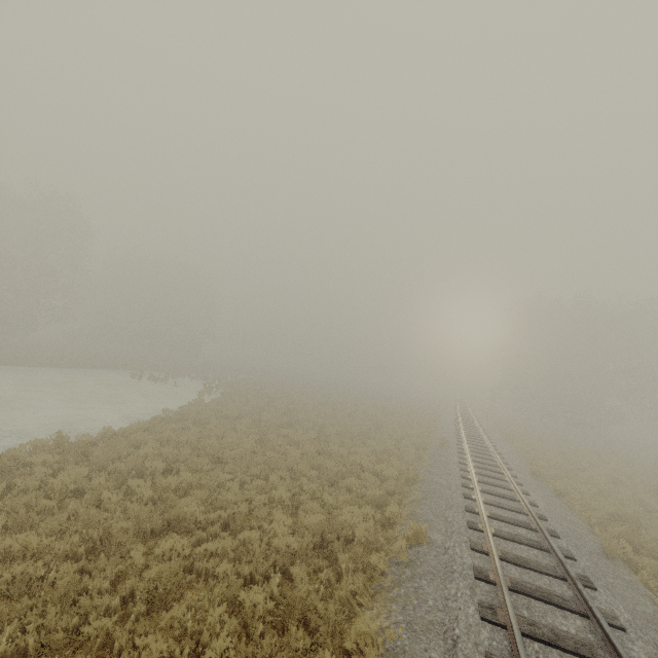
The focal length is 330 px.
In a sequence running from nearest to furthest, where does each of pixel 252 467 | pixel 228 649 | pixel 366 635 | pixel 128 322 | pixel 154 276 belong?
pixel 228 649, pixel 366 635, pixel 252 467, pixel 128 322, pixel 154 276

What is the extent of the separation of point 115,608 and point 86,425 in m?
13.0

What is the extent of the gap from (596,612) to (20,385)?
30.2 metres

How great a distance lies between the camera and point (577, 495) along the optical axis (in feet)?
48.7

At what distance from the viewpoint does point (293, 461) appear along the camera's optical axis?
41.6ft

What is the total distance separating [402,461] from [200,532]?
11.4m

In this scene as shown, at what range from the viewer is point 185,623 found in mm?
5270

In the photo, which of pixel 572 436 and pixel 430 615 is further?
pixel 572 436

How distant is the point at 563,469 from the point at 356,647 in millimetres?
21027

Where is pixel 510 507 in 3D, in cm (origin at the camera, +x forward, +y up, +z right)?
(1100, -596, 607)

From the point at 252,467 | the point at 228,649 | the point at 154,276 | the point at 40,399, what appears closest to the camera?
the point at 228,649

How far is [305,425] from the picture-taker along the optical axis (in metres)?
20.7

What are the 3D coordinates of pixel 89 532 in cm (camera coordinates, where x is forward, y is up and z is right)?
(682, -421, -496)

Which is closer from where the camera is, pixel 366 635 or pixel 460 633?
pixel 366 635

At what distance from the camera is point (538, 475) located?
16.5 m

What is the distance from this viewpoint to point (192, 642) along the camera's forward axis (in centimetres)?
475

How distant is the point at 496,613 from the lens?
5.75m

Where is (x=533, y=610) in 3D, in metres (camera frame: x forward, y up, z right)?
(6.08, -5.19, 3.77)

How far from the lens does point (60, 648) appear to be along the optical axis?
448cm

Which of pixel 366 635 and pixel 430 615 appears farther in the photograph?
pixel 430 615
